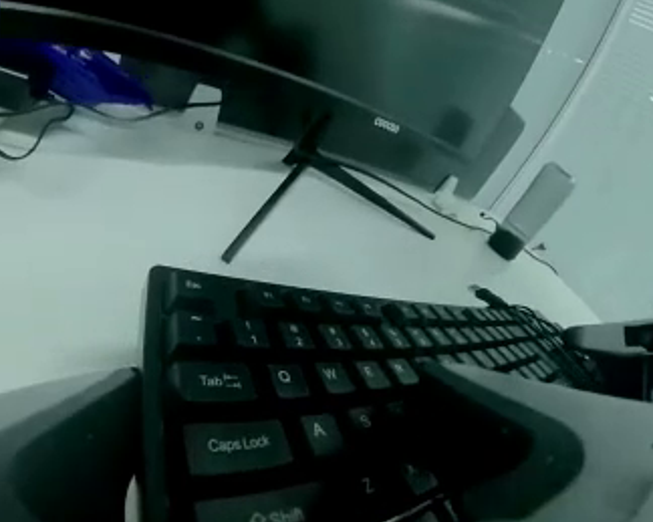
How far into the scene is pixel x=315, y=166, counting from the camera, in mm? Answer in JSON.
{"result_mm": 369}
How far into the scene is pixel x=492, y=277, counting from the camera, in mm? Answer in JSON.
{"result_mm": 462}
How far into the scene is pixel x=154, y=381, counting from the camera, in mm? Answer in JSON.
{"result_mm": 89}
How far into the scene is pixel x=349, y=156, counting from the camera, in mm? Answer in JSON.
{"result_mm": 475}
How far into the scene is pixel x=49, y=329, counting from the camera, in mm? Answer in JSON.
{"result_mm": 110}
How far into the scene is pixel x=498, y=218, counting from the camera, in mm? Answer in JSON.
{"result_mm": 899}
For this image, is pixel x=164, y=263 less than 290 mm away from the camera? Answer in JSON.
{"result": true}
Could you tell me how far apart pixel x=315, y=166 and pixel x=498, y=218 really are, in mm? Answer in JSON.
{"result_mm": 767}
